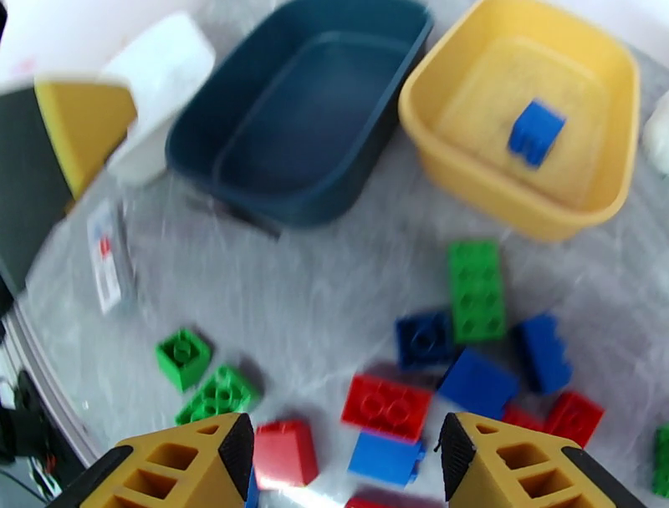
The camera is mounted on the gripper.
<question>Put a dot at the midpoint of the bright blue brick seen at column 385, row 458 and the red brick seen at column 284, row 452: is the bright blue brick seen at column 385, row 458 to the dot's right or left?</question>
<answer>right</answer>
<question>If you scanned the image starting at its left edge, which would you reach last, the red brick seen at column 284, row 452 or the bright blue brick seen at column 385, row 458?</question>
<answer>the bright blue brick</answer>
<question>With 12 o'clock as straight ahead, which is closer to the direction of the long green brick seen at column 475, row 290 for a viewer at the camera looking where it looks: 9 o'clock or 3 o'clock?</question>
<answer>3 o'clock</answer>
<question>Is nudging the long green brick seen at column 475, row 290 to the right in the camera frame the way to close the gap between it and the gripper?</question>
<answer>no</answer>
